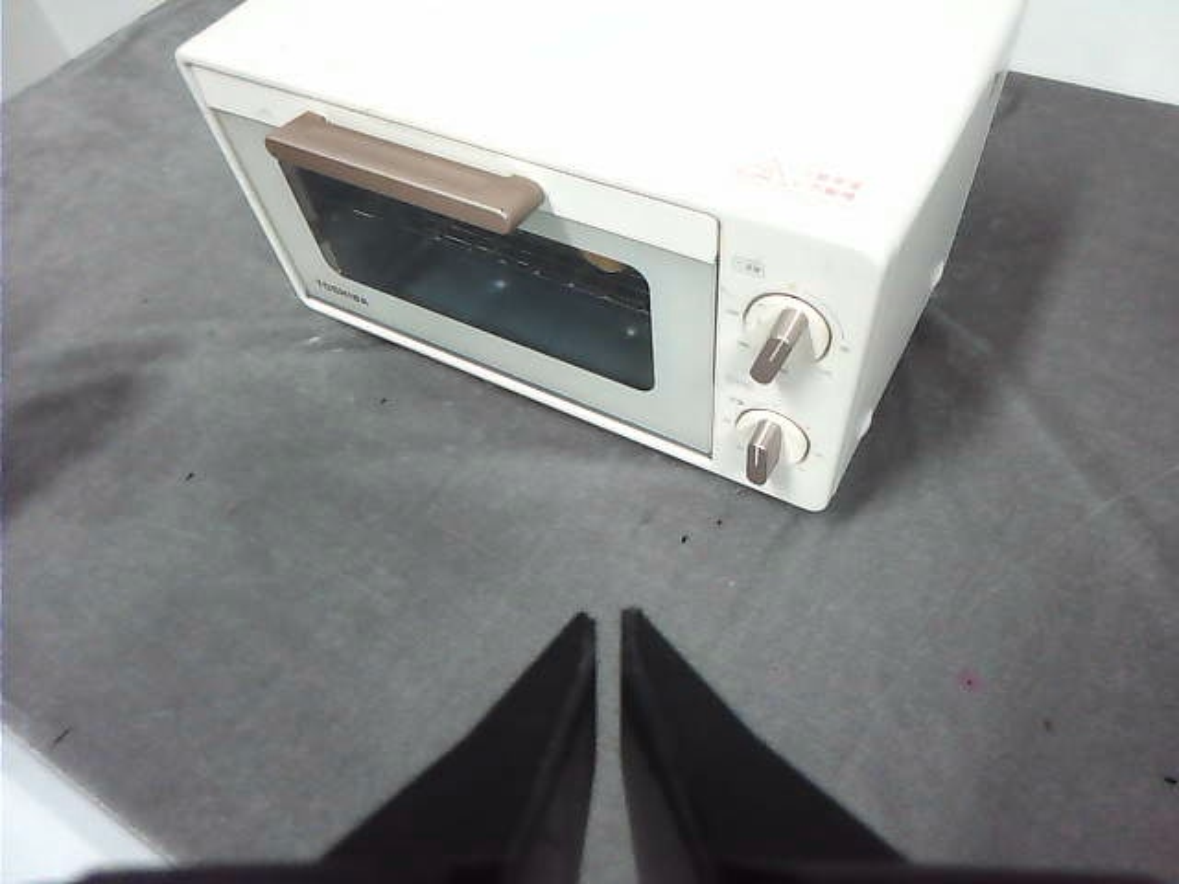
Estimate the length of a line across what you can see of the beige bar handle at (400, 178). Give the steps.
True span ≈ 2.3 cm
Edges: (395, 198), (410, 149)
Span in pixels = √((410 − 395)² + (198 − 149)²) = 51 px
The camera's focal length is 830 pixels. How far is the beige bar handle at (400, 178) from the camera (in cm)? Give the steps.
Distance from the camera = focal length × true span ÷ span in pixels = 830 × 2.3 ÷ 51 = 37.4 cm
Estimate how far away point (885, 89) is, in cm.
34.6
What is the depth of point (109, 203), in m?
0.68
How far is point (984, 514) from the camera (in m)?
0.46
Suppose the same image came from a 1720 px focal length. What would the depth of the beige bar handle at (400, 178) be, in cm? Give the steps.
Distance from the camera = focal length × true span ÷ span in pixels = 1720 × 2.3 ÷ 51 = 77.6 cm
